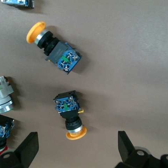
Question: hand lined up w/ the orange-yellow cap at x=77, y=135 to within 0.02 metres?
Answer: No.

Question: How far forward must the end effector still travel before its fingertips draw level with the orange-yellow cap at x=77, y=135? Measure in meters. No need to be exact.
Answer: 0.07

